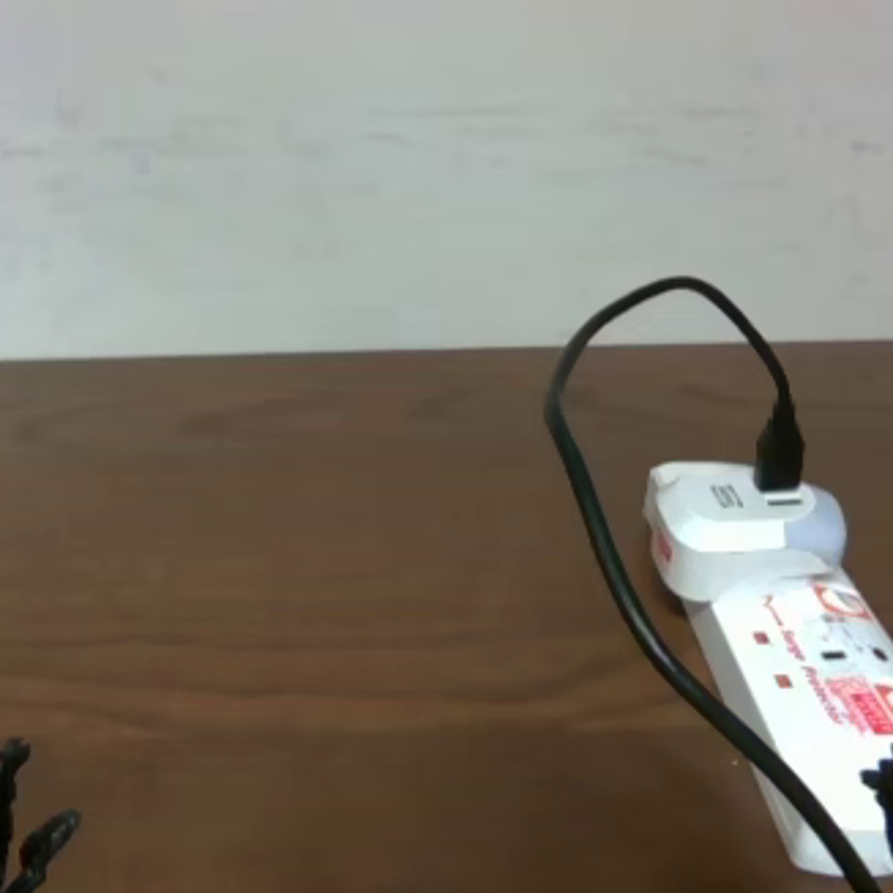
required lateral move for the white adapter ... right
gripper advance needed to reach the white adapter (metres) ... 0.172
